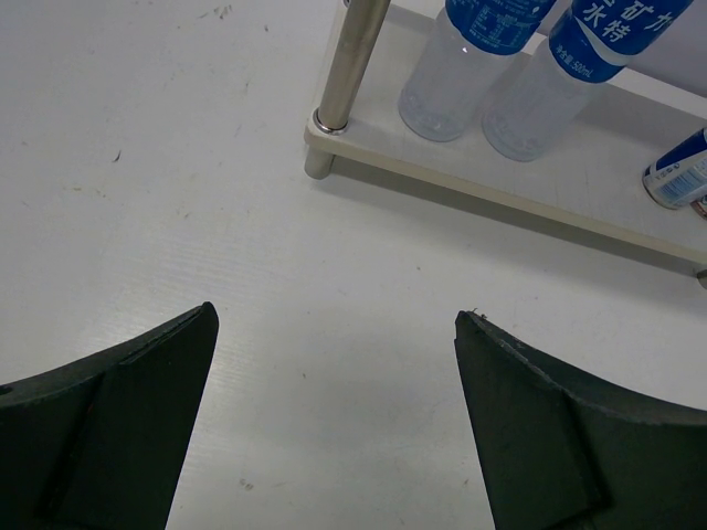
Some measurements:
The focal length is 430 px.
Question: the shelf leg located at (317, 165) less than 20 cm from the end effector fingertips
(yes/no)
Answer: no

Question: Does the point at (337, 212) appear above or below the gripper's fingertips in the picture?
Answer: The point at (337, 212) appears above the gripper's fingertips in the picture.

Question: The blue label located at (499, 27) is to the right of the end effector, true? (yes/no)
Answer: yes

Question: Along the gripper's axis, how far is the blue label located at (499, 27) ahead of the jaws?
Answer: Around 0.216 m to go.

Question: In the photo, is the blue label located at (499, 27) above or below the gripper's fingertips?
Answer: In the photo, the blue label located at (499, 27) is above the gripper's fingertips.

